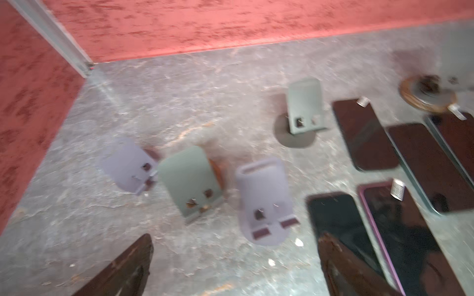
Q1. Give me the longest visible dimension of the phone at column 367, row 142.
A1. Approximately 0.143 metres

